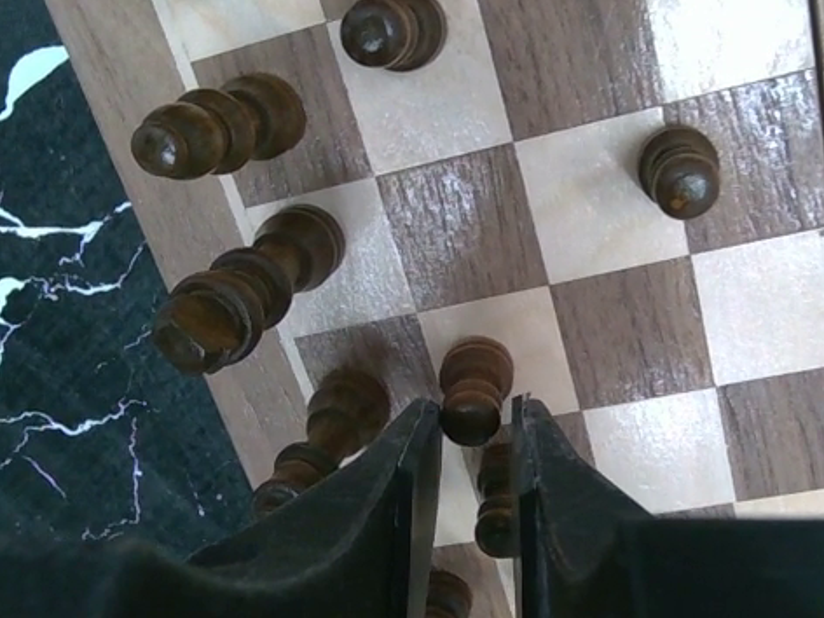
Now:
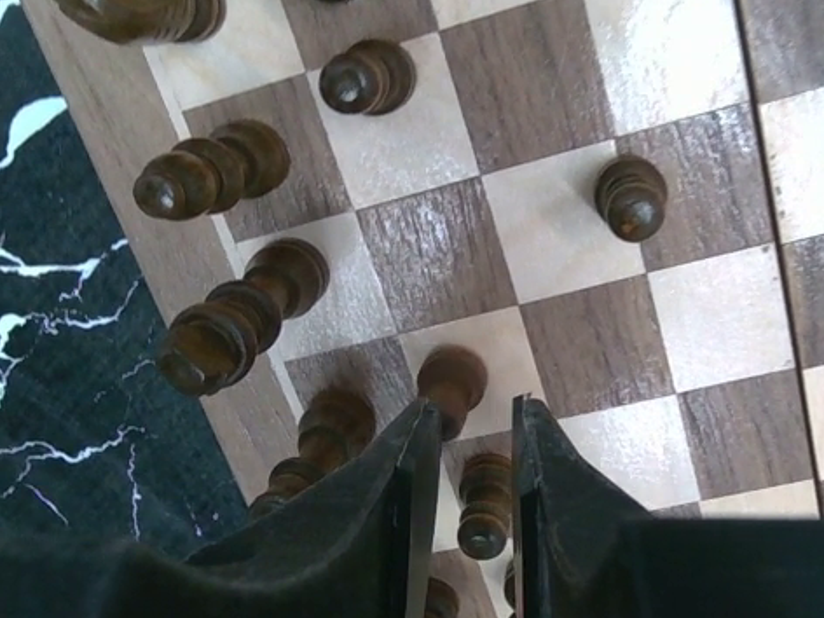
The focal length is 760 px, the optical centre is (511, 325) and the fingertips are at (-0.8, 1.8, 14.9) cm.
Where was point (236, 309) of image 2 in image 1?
[242, 280]
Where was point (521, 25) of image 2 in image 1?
out of view
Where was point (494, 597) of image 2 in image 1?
[509, 594]
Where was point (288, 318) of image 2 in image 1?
[300, 291]
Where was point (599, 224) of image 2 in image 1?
[642, 199]
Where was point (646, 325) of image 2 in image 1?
[687, 312]
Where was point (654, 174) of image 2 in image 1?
[705, 145]
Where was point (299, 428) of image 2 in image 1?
[308, 409]
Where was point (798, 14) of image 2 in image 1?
out of view
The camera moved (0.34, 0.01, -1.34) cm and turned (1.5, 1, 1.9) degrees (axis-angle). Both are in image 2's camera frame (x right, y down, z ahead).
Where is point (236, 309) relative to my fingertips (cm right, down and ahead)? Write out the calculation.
Match in image 1: (242, 280)
Lens distortion: small, but the point shifts too little to triangulate reliably
Depth by eye: about 13.8 cm
Right of the camera = (x - centre x) * depth / focal length = (236 - 511) * 13.8 / 760 = -5.0 cm
Down from the camera = (y - centre y) * depth / focal length = (309 - 325) * 13.8 / 760 = -0.3 cm
Offset = (right, down, depth) - fingertips = (-5.0, -0.3, 13.8) - (-0.8, 1.8, 14.9) = (-4.2, -2.1, -1.1) cm
Between the fingers? no
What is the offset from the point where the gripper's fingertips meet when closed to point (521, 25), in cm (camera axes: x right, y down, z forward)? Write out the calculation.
Match in image 1: out of view, so can't triangulate
Depth by eye: about 15.3 cm
Right of the camera = (x - centre x) * depth / focal length = (521 - 511) * 15.3 / 760 = 0.2 cm
Down from the camera = (y - centre y) * depth / focal length = (25 - 325) * 15.3 / 760 = -6.0 cm
Offset = (right, down, depth) - fingertips = (0.2, -6.0, 15.3) - (-0.8, 1.8, 14.9) = (1.0, -7.8, 0.4) cm
Between the fingers? no
